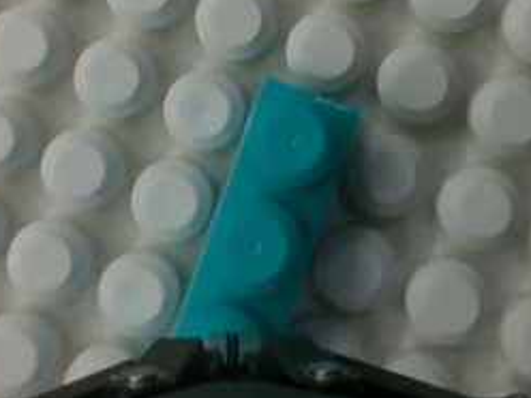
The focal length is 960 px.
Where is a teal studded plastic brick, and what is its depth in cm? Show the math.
Pixel: (298, 131)
Edge pixels: (219, 205), (314, 238)
Size in the image = √((314 − 219)² + (238 − 205)²) = 101 px
Physical size ≈ 3.1 cm
Distance from the camera = focal length × physical size / size in the image = 960 × 3.1 / 101 = 29.5 cm
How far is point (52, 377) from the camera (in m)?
0.321
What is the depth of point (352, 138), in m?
0.319
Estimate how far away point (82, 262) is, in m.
0.321
